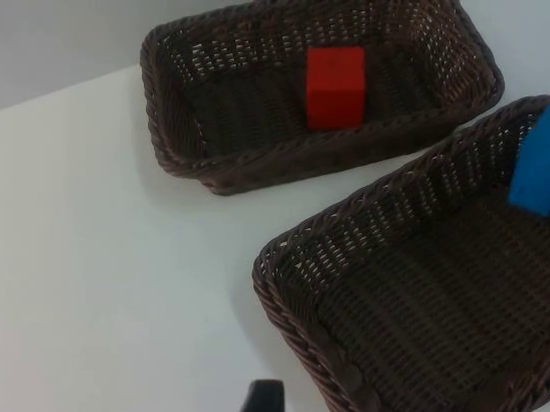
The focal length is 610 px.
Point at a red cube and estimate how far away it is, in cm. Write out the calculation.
Location: (334, 86)
Edges: (306, 88), (365, 88)
Size in the image = 365 - 306 = 59 px
Real size ≈ 5.0 cm
Distance from the camera = focal length * real size / size in the image = 610 * 5.0 / 59 = 51.7 cm
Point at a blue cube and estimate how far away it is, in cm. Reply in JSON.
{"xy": [548, 168], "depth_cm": 34.5}
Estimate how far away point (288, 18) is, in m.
0.594
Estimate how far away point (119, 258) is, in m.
0.538
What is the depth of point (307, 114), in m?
0.582
